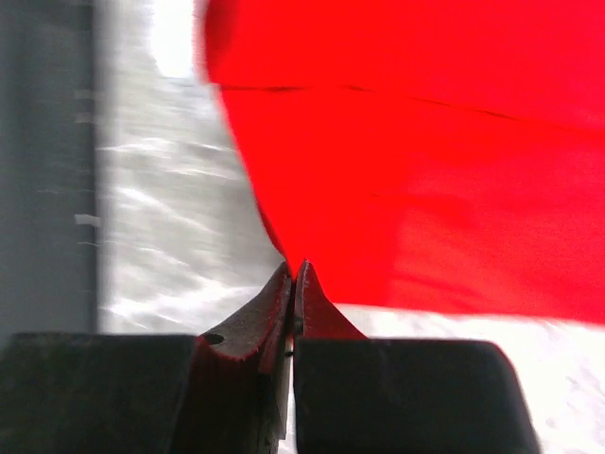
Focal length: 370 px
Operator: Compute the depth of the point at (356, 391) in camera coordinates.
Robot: Approx. 1.2 in.
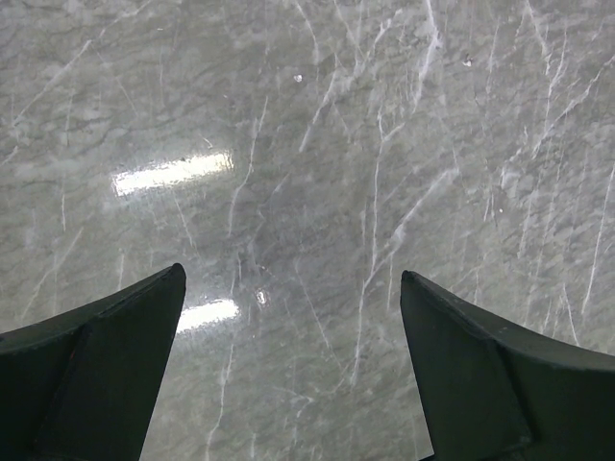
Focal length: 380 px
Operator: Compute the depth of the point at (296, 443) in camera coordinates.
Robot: Approx. 15.3 in.
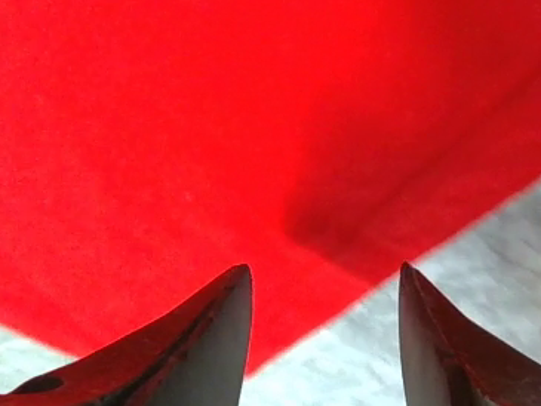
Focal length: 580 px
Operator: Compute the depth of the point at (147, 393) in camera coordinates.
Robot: Approx. 3.0 in.
